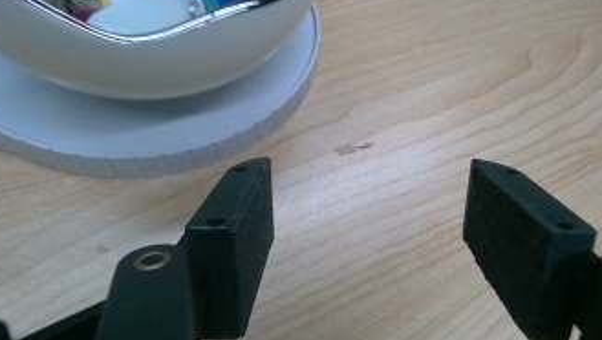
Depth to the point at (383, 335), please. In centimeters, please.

14.7 centimeters

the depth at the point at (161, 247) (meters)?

0.072 meters

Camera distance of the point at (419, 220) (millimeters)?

172 millimeters

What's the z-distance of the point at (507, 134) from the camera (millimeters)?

202 millimeters

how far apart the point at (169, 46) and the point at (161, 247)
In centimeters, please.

6.9 centimeters

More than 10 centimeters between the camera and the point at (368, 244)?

Yep

